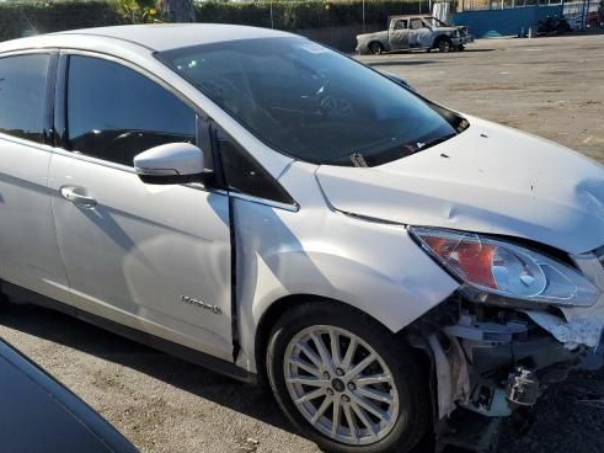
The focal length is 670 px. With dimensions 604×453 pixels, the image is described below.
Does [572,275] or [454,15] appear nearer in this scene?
[572,275]

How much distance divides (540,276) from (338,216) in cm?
78

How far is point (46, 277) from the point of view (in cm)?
373

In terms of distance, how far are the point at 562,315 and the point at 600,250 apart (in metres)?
0.42

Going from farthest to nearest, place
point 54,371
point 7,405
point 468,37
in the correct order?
1. point 468,37
2. point 54,371
3. point 7,405

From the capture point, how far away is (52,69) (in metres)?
3.60

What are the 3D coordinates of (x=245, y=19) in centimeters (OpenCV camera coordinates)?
(-307, -1120, 3661)

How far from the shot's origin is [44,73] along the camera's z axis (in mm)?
3645

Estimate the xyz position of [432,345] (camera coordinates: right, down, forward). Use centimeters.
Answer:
(48, 44, 249)

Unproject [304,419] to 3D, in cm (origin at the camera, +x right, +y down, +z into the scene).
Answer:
(1, 84, 292)

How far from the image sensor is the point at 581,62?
2190 centimetres

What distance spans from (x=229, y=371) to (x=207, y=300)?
360 mm

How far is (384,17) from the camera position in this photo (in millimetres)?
49071

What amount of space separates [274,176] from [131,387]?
4.99 ft

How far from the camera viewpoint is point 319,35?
42.0 m

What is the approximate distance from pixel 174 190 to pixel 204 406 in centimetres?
111

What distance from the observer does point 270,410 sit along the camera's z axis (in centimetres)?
329

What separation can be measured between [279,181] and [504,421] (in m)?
1.45

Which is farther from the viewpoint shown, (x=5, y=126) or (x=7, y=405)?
(x=5, y=126)

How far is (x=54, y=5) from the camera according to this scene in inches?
1057

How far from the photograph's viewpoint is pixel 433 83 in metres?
18.2

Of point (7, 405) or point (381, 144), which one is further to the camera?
point (381, 144)

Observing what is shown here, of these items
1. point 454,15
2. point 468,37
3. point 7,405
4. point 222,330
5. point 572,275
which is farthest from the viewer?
point 454,15
